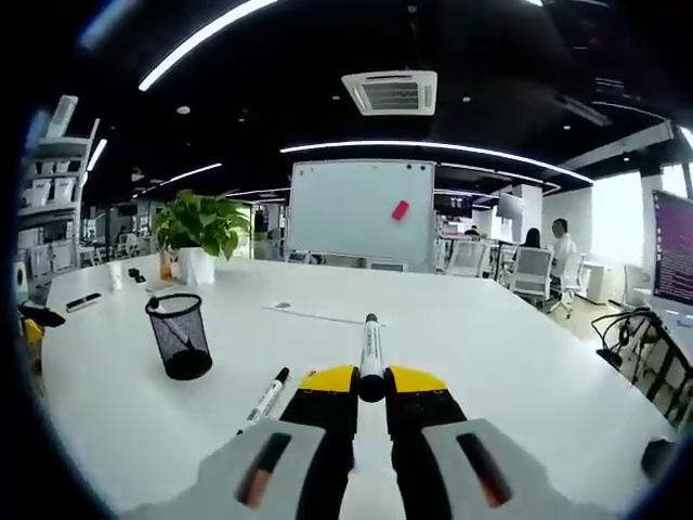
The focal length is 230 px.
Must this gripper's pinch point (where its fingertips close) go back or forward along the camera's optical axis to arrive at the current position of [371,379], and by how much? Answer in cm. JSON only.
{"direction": "back", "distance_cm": 2.5}

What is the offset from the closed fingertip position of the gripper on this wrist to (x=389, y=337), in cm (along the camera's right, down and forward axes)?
(3.9, 7.8, 27.6)

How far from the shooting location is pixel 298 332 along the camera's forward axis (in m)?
0.403

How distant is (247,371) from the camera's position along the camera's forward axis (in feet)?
0.866

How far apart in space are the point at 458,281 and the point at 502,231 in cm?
282.3

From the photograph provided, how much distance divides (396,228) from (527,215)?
19.091 ft

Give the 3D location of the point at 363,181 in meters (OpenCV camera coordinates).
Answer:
(0.008, -0.493, 1.284)

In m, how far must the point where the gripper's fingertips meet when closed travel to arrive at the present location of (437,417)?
0.064

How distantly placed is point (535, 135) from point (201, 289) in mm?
4363

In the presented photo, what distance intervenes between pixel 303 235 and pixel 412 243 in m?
0.670

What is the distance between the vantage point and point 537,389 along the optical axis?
0.210 m

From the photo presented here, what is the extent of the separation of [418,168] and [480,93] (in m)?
2.005

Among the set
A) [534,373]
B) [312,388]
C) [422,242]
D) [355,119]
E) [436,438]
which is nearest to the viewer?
[436,438]

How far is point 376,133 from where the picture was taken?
11.236ft

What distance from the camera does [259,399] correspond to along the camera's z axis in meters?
0.214

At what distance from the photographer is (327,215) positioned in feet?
4.454

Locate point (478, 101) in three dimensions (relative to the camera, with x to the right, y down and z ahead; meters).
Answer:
(1.478, -2.089, 2.067)

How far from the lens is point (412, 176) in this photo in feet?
3.982

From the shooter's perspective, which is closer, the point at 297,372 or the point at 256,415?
the point at 256,415

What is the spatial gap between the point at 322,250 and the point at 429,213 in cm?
67.7

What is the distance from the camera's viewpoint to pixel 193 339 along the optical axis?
0.725 feet

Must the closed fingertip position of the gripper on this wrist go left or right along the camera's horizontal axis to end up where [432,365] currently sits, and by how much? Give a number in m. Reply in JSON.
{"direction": "right", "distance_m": 0.095}

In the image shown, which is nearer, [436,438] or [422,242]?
[436,438]

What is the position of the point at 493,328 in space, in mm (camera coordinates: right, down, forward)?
(288, 140, 428)

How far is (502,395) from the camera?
0.217 meters

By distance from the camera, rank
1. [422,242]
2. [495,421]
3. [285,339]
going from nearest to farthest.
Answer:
[495,421] → [285,339] → [422,242]

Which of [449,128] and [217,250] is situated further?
[449,128]
